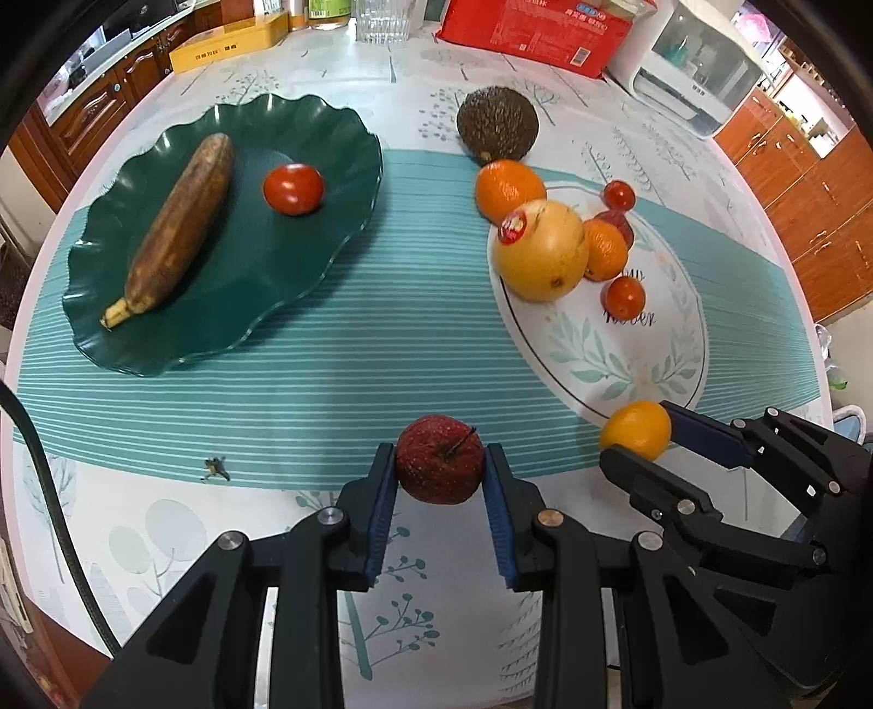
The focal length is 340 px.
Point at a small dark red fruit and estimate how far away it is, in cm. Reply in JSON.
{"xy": [439, 461], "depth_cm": 10.5}
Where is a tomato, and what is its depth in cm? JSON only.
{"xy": [293, 188], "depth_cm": 15.6}
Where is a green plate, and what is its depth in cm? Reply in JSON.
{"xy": [245, 284], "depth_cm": 15.6}
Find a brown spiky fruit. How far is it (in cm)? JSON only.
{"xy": [498, 126], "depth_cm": 17.8}
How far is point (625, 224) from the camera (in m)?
0.192
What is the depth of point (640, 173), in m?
0.270
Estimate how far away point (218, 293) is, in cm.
15.3
